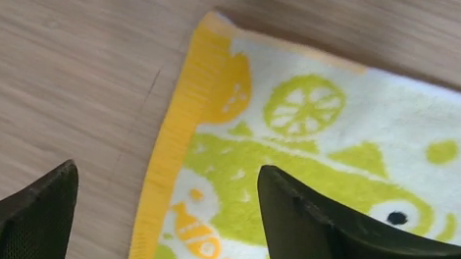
the yellow towel located at (381,141) side-to-side offset (mm; positive means right) ... 97
